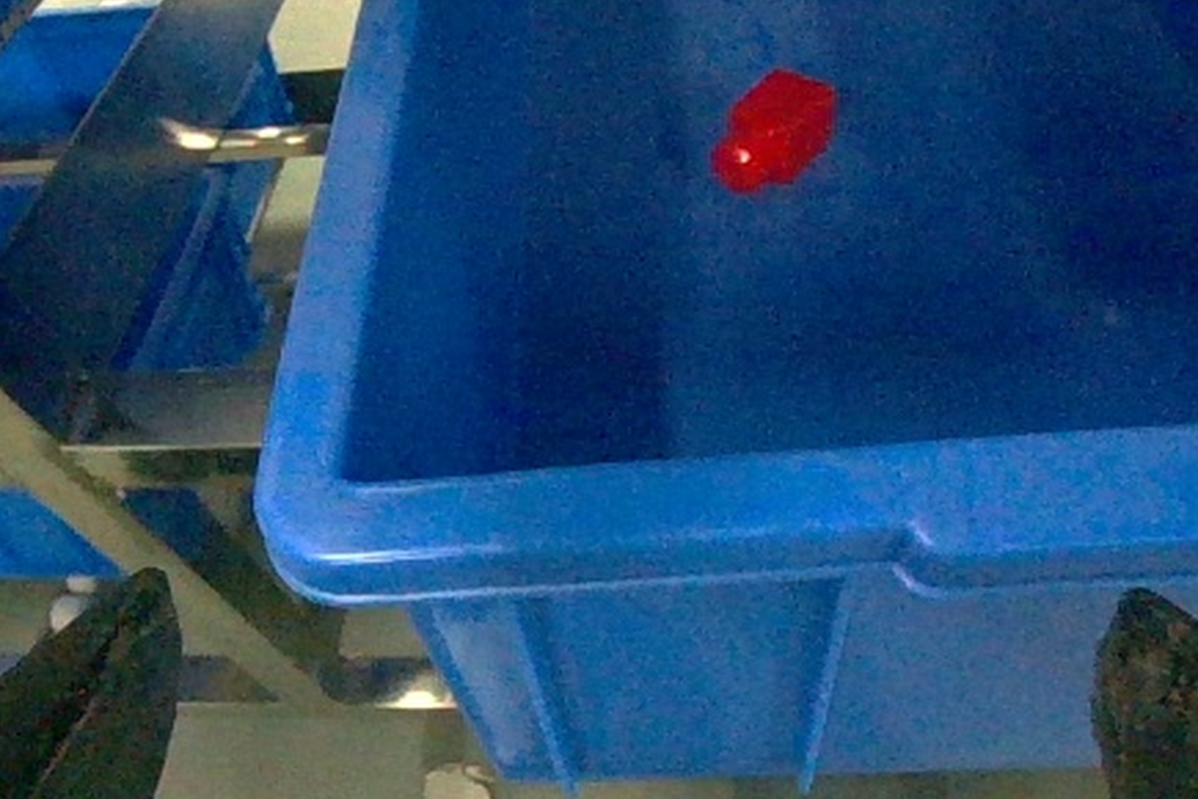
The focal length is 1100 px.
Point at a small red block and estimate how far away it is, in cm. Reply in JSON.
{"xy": [772, 130], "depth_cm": 49.3}
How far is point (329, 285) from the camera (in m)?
0.247
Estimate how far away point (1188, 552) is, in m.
0.183
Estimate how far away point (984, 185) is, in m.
0.491
